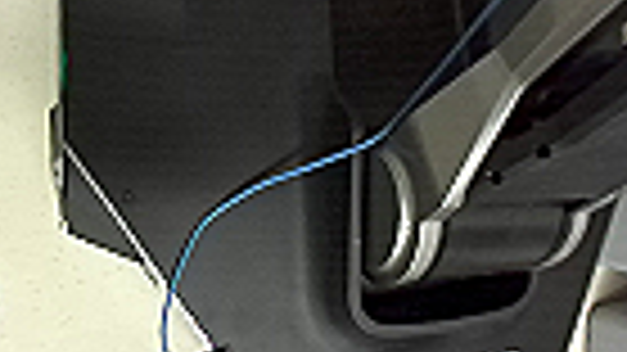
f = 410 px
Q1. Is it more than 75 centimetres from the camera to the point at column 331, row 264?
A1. no

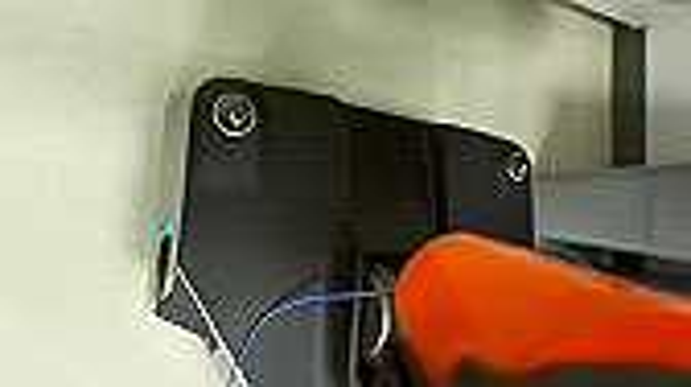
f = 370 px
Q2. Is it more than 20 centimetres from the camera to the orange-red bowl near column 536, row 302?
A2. no

